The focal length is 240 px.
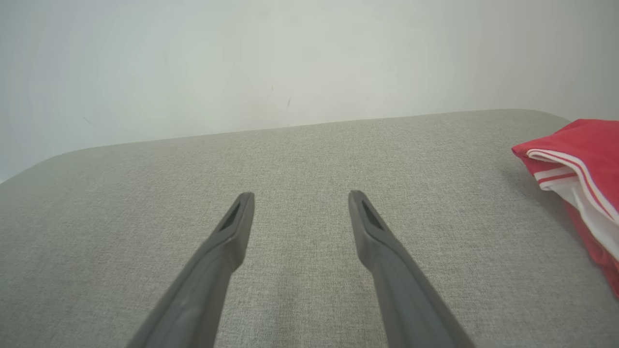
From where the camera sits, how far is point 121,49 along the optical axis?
53.7 cm

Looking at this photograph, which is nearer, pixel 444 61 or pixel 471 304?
pixel 471 304

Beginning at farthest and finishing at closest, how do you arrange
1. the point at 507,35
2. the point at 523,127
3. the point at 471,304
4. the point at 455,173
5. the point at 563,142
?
1. the point at 507,35
2. the point at 523,127
3. the point at 455,173
4. the point at 563,142
5. the point at 471,304

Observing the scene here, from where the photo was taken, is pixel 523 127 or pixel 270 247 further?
pixel 523 127

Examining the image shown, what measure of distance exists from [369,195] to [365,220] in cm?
14.6

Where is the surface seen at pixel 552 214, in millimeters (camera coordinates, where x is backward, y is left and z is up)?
(-191, -202, -19)

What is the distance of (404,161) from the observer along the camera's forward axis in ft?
0.901

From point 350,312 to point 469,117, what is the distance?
1.221ft

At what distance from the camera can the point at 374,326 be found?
0.474 ft

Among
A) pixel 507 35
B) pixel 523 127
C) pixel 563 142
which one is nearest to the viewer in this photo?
pixel 563 142

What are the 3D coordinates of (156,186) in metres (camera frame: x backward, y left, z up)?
(-0.284, 0.185, 0.006)

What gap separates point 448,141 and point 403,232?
0.587 ft

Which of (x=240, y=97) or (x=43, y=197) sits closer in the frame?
(x=43, y=197)

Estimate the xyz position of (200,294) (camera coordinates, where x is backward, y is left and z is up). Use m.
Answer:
(-0.065, 0.030, -0.028)

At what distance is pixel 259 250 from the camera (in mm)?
195

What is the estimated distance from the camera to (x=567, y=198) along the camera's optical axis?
178mm

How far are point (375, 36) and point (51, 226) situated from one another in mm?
601

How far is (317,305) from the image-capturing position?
0.157 m

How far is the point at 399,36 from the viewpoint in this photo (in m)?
0.484

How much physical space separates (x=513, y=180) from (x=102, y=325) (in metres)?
0.367

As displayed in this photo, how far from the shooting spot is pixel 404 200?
0.729 feet

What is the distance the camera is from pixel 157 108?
613mm

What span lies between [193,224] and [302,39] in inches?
18.28
